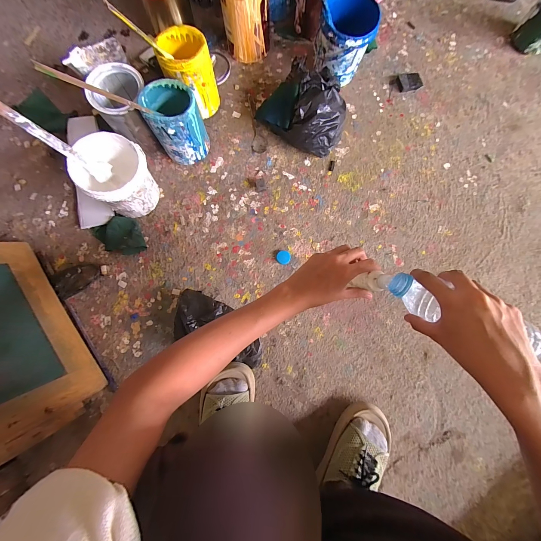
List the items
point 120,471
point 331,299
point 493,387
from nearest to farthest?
point 120,471, point 493,387, point 331,299

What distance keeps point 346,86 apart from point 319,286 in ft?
1.935

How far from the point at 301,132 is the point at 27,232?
2.134 feet

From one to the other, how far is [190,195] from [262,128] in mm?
241

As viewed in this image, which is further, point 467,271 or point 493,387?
point 467,271

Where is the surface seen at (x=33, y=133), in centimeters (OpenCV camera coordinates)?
(-38.0, -22.0, 39.5)

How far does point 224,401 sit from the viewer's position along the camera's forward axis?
45.1 centimetres

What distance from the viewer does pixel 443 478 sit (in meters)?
0.490

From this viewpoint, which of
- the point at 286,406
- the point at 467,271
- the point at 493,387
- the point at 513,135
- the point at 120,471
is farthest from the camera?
the point at 513,135

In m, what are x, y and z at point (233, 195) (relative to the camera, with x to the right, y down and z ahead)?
(-0.087, -0.177, 0.575)

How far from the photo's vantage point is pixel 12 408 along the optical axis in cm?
37.1

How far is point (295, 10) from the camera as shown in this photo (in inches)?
24.68

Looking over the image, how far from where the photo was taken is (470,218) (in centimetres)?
57.2

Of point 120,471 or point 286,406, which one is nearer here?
point 120,471

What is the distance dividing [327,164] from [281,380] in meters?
0.505

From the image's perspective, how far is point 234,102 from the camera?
2.007 ft

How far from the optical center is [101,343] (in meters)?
0.520

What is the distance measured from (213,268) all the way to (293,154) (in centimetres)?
33.5

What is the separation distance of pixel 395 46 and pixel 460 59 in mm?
175

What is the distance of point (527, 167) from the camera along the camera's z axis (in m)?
0.599

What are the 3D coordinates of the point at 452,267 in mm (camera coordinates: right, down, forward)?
(409, -7, 552)

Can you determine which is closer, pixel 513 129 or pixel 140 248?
pixel 140 248

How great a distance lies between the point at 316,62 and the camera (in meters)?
0.596
